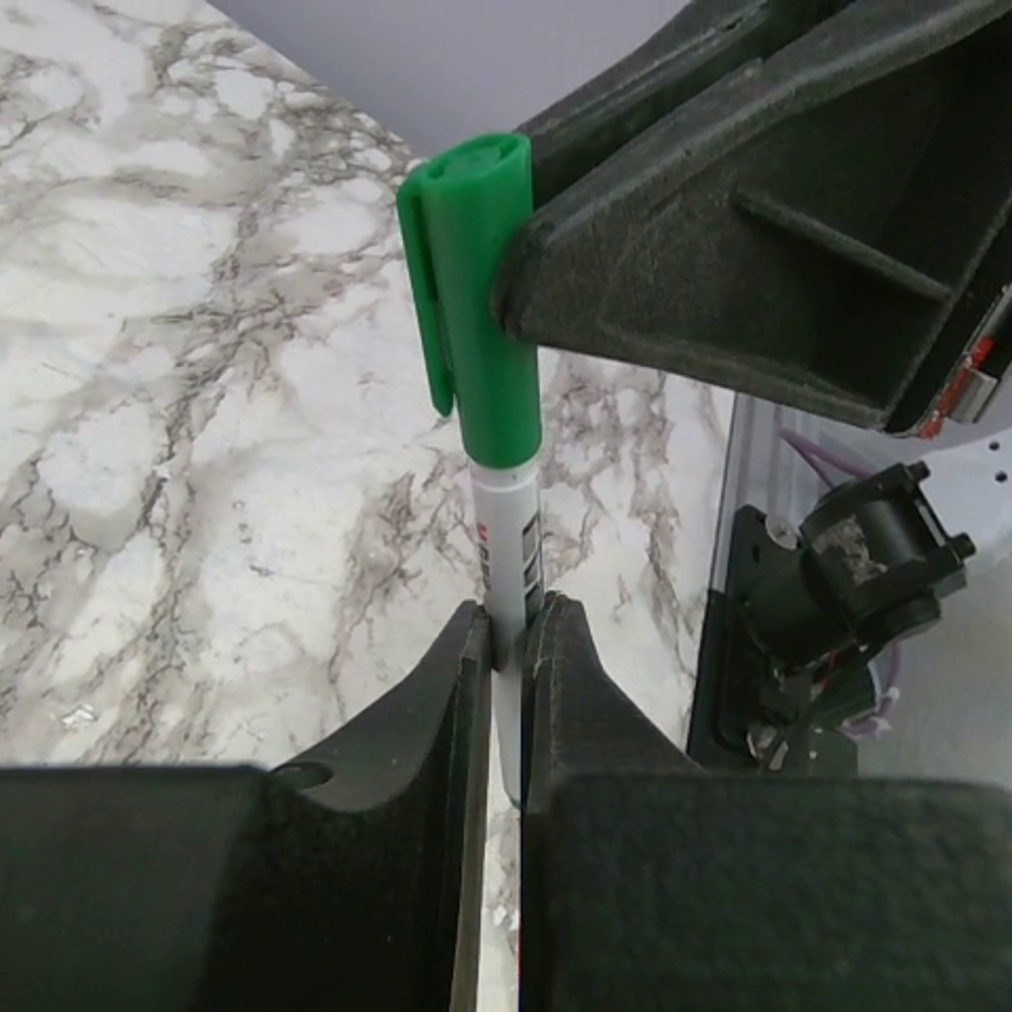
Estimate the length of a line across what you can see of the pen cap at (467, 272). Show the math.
Actual size ≈ 3.8 cm
Opposite edges: (463, 143), (475, 459)
Apparent size = √((475 − 463)² + (459 − 143)²) = 316 px
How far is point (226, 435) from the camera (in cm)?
41.4
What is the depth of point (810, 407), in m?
0.13
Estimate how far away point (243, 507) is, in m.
0.40
